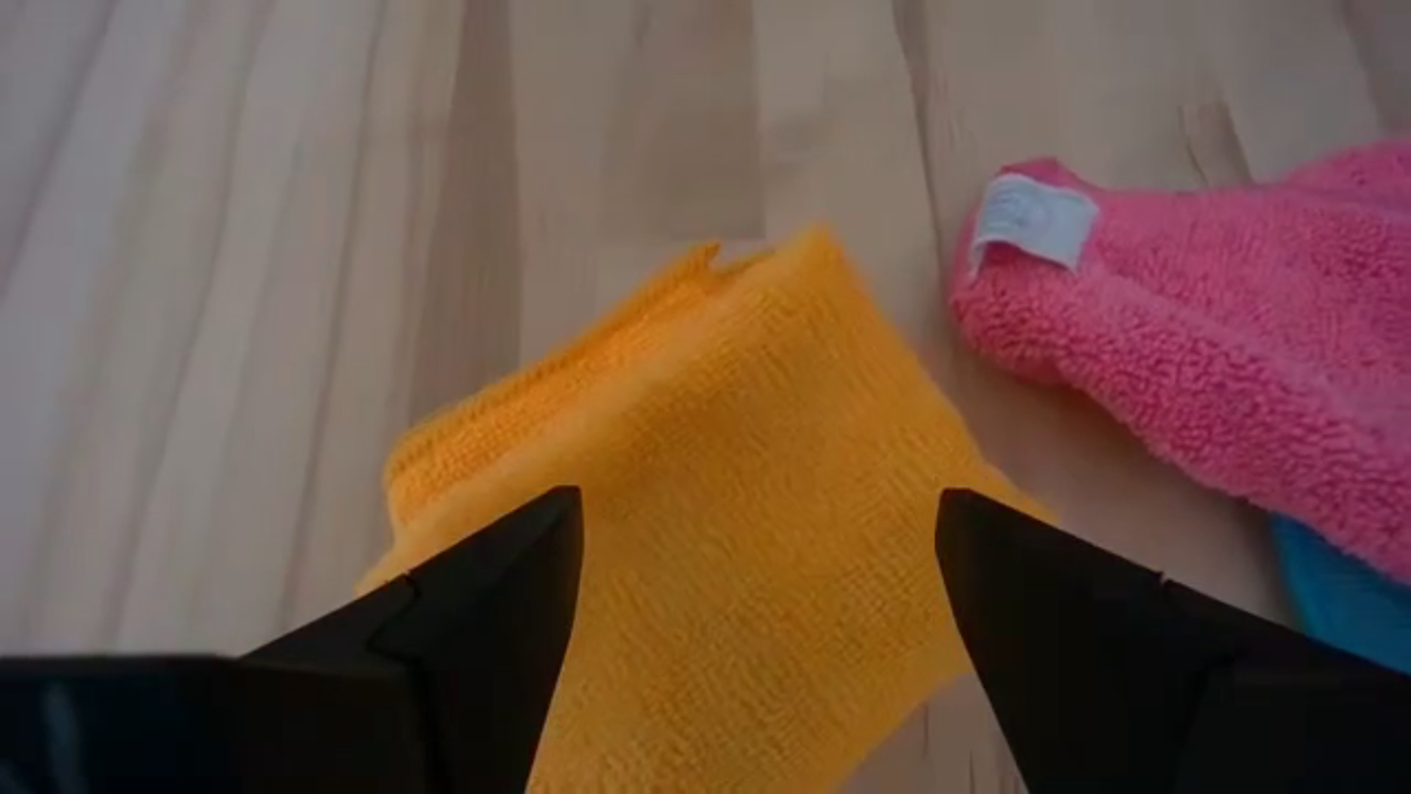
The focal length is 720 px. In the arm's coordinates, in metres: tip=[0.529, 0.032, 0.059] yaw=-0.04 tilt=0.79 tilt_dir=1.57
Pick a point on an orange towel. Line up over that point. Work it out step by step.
Orange towel: pixel (741, 417)
Where the gripper would land: (774, 548)
Gap right in the picture ~ -0.005 m
Gap up in the picture ~ 0.021 m
Picture right, in the arm's axes = (cos(yaw), sin(yaw)) = (cos(-0.04), sin(-0.04)) = (0.999, -0.040)
Picture up, in the arm's axes = (-sin(yaw), cos(yaw)) = (0.040, 0.999)
Move = gap right * picture right + gap up * picture up = -0.005 * (0.999, -0.040) + 0.021 * (0.040, 0.999) = (-0.004, 0.021) m
Goal = tip + move = (0.529, 0.032) + (-0.004, 0.021) = (0.525, 0.053) m
Length of the move = sqrt((-0.004)**2 + 0.021**2) = 0.021 m
Already lined up (within 0.02 m)? 0.021 >= 0.02, so no
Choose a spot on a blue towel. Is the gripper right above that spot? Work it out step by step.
Blue towel: pixel (1350, 603)
Where the gripper would land: (774, 548)
Gap right in the picture ~ 0.121 m
Gap up in the picture ~ -0.004 m
Picture right, in the arm's axes = (cos(yaw), sin(yaw)) = (cos(-0.04), sin(-0.04)) = (0.999, -0.040)
Picture up, in the arm's axes = (-sin(yaw), cos(yaw)) = (0.040, 0.999)
Move = gap right * picture right + gap up * picture up = 0.121 * (0.999, -0.040) + (-0.004) * (0.040, 0.999) = (0.121, -0.009) m
Goal = tip + move = (0.529, 0.032) + (0.121, -0.009) = (0.650, 0.023) m
Length of the move = sqrt(0.121**2 + (-0.009)**2) = 0.121 m
Lined up (within 0.02 m)? 0.121 >= 0.02, so no
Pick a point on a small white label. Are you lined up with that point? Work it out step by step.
Small white label: pixel (1037, 217)
Where the gripper would land: (774, 548)
Gap right in the picture ~ 0.062 m
Gap up in the picture ~ 0.077 m
Picture right, in the arm's axes = (cos(yaw), sin(yaw)) = (cos(-0.04), sin(-0.04)) = (0.999, -0.040)
Picture up, in the arm's axes = (-sin(yaw), cos(yaw)) = (0.040, 0.999)
Move = gap right * picture right + gap up * picture up = 0.062 * (0.999, -0.040) + 0.077 * (0.040, 0.999) = (0.065, 0.074) m
Goal = tip + move = (0.529, 0.032) + (0.065, 0.074) = (0.594, 0.106) m
Length of the move = sqrt(0.065**2 + 0.074**2) = 0.098 m
Lined up (within 0.02 m)? 0.098 >= 0.02, so no
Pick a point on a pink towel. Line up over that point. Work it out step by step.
Pink towel: pixel (1173, 305)
Where the gripper would land: (774, 548)
Gap right in the picture ~ 0.087 m
Gap up in the picture ~ 0.053 m
Picture right, in the arm's axes = (cos(yaw), sin(yaw)) = (cos(-0.04), sin(-0.04)) = (0.999, -0.040)
Picture up, in the arm's axes = (-sin(yaw), cos(yaw)) = (0.040, 0.999)
Move = gap right * picture right + gap up * picture up = 0.087 * (0.999, -0.040) + 0.053 * (0.040, 0.999) = (0.089, 0.049) m
Goal = tip + move = (0.529, 0.032) + (0.089, 0.049) = (0.618, 0.081) m
Length of the move = sqrt(0.089**2 + 0.049**2) = 0.102 m
Already lined up (within 0.02 m)? 0.102 >= 0.02, so no
